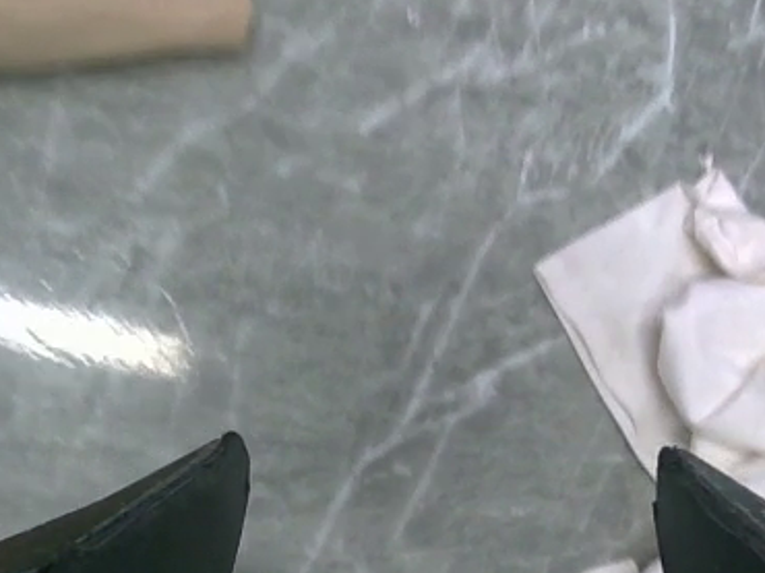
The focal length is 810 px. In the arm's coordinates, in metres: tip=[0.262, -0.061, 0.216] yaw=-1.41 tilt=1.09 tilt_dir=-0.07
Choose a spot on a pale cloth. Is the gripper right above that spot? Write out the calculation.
Pale cloth: pixel (757, 348)
Going straight down, the gripper lands at: (267, 478)
Gap right in the image ≈ 0.220 m
Gap up in the image ≈ 0.067 m
Image right, in the arm's axes = (cos(yaw), sin(yaw)) = (cos(-1.41), sin(-1.41)) = (0.160, -0.987)
Image up, in the arm's axes = (-sin(yaw), cos(yaw)) = (0.987, 0.160)
Move = gap right · image right + gap up · image up = 0.220 · (0.160, -0.987) + 0.067 · (0.987, 0.160) = (0.101, -0.206) m
Goal = tip + move = (0.262, -0.061) + (0.101, -0.206) = (0.363, -0.267) m
Length of the move = √(0.101² + (-0.206)²) = 0.229 m
Lined up (within 0.02 m)? 0.229 ≥ 0.02, so no
